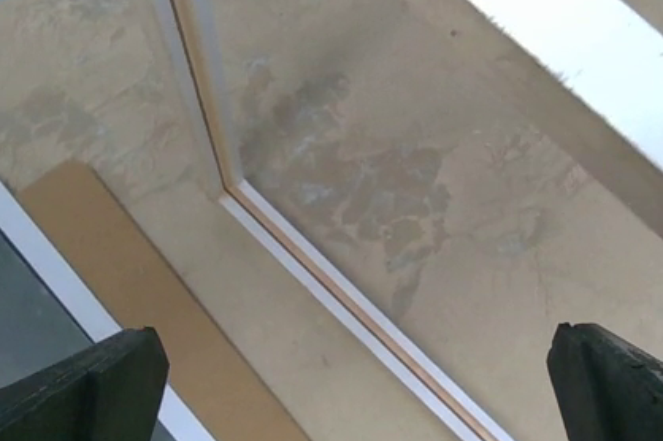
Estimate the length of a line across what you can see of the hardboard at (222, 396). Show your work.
Physical span ≈ 4.1 cm
Edges: (199, 416), (254, 371)
Span in pixels = √((254 − 199)² + (416 − 371)²) = 71 px
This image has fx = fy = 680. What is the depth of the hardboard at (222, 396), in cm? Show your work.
Depth = focal length × physical span / span in pixels = 680 × 4.1 / 71 = 39.3 cm
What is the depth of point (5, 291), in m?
0.403
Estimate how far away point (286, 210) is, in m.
0.441
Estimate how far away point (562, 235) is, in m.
0.458
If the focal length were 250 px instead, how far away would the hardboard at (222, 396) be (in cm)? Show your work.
Depth = focal length × physical span / span in pixels = 250 × 4.1 / 71 = 14.4 cm
